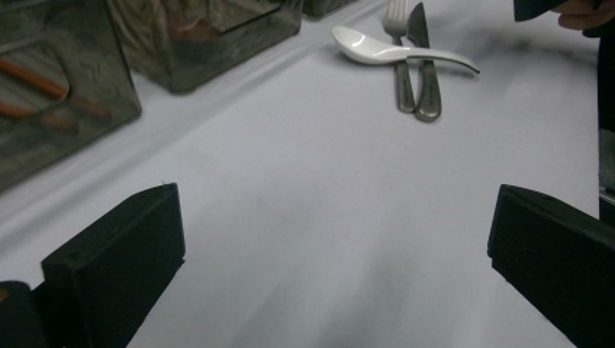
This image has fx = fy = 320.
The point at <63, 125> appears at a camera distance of 6.3 inches.
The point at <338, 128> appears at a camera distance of 8.4 inches.
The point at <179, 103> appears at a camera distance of 8.4 inches.
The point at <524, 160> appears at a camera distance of 8.4 inches.
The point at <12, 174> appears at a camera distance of 6.0 inches.
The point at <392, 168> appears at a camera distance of 7.6 inches.
